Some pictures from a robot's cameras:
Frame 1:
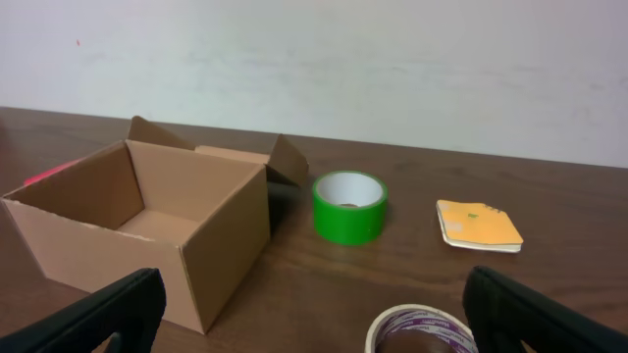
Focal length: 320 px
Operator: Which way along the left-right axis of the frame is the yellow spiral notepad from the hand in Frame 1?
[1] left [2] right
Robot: [2] right
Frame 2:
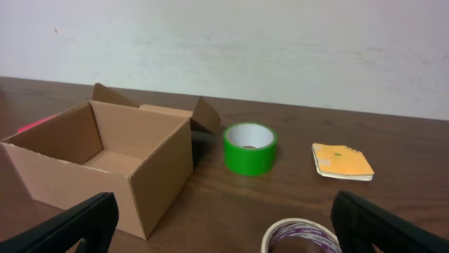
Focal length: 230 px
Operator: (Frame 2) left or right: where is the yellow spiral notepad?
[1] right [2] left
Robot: [1] right
